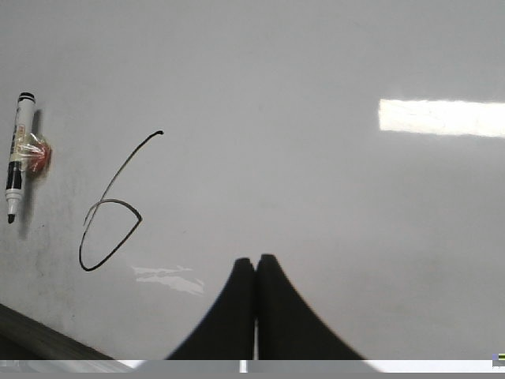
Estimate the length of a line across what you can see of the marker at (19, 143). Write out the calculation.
True size ≈ 13.3 cm
Edge pixels: (9, 223), (27, 92)
Size in pixels = √((27 - 9)² + (223 - 92)²) = 132 px
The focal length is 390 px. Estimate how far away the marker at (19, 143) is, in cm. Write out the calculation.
Depth = focal length · true size / size in pixels = 390 · 13.3 / 132 = 39.3 cm
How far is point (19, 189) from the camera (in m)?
0.370
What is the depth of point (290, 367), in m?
0.064
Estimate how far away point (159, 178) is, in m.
0.317
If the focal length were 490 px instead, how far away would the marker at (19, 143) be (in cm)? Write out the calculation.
Depth = focal length · true size / size in pixels = 490 · 13.3 / 132 = 49.4 cm
